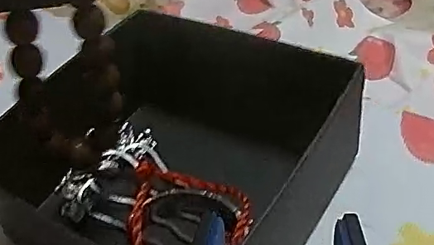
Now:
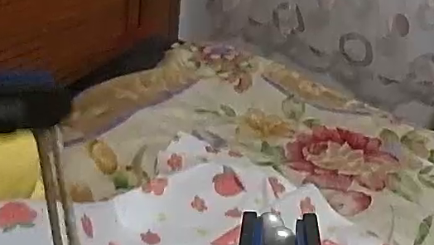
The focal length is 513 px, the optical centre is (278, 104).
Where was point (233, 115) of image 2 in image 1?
out of view
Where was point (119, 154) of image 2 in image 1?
out of view
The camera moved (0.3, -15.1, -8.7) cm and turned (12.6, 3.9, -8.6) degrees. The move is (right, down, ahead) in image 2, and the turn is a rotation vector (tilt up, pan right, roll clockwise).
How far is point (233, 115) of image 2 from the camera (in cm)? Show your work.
Same point in image 1: out of view, so can't triangulate
Depth ≈ 129.5 cm
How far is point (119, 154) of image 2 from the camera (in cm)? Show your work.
Same point in image 1: out of view, so can't triangulate
Depth ≈ 101.8 cm
